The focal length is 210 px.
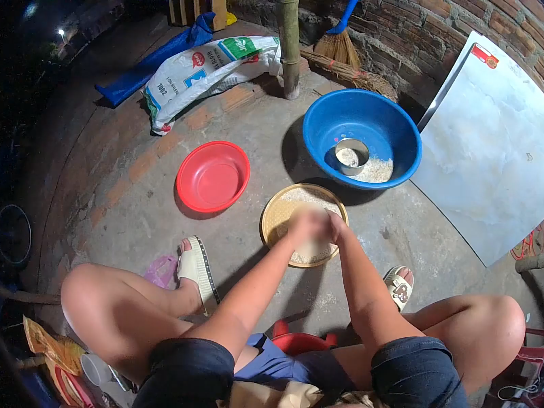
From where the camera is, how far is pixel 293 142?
782 mm

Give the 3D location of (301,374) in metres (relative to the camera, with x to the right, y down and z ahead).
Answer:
(0.045, 0.315, 0.289)

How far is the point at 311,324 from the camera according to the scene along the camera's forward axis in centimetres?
55.8

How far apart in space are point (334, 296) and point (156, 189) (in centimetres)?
75.1

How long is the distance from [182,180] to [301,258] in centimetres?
48.0

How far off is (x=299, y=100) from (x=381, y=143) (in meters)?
0.40

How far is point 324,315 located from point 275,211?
37.0 cm

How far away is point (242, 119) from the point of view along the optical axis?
856 millimetres

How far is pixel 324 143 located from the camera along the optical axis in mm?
754

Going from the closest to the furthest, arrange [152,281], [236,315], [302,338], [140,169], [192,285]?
[236,315], [302,338], [192,285], [152,281], [140,169]

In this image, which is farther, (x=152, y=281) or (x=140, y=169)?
(x=140, y=169)

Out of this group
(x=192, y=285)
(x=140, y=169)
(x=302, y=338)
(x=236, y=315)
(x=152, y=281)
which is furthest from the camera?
(x=140, y=169)

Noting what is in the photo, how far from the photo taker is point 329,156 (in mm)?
725

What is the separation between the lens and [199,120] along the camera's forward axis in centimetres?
79.0

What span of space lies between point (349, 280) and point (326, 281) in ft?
0.78

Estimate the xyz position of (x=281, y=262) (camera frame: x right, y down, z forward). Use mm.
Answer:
(19, 122, 431)

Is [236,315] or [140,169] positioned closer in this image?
[236,315]

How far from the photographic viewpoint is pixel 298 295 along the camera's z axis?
0.60m

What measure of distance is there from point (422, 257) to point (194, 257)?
735 millimetres

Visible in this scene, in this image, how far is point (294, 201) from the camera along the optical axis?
687mm

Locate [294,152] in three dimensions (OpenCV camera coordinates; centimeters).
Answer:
(8.3, -19.3, 76.7)

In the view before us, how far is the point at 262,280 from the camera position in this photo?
387mm
